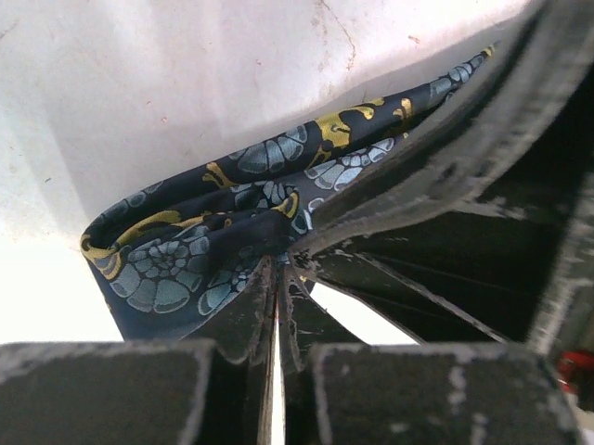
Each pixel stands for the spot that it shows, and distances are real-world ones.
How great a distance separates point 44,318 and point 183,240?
0.270 feet

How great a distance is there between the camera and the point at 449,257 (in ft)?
0.323

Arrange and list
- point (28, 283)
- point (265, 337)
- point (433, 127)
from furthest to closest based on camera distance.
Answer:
point (28, 283)
point (433, 127)
point (265, 337)

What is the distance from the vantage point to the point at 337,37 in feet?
0.582

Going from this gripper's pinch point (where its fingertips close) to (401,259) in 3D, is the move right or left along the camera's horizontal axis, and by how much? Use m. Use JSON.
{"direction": "right", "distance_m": 0.036}

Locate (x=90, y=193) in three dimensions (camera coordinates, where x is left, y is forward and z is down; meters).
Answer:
(0.083, 0.156, -0.012)

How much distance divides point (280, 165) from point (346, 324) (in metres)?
0.112

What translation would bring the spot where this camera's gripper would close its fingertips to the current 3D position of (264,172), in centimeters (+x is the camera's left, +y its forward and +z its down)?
(0.6, 2.8, -4.0)

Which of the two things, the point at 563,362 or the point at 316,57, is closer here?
the point at 563,362

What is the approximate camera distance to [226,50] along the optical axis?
6.31 inches

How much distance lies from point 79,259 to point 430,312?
138mm

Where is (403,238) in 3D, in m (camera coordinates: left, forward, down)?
(-0.027, 0.102, 0.004)

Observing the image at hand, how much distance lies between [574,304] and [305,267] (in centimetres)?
7.5

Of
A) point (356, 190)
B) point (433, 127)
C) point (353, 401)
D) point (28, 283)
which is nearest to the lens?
point (353, 401)

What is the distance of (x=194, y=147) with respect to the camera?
16.8 cm

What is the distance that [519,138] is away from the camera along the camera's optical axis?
0.204ft

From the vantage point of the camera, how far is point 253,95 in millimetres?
171

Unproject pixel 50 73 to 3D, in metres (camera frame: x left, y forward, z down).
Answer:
(0.088, 0.138, -0.053)

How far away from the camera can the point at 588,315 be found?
3.20 inches

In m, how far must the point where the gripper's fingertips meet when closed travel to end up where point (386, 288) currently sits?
0.046

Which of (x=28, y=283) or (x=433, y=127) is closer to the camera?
(x=433, y=127)

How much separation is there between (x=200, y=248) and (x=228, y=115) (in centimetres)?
6.4

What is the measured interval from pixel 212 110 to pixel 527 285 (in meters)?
0.130

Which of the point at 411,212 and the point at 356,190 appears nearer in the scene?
the point at 411,212

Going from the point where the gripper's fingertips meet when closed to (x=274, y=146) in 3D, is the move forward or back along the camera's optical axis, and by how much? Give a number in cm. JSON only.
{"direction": "forward", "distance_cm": 2.7}

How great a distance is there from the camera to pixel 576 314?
0.081 m

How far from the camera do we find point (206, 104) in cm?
16.4
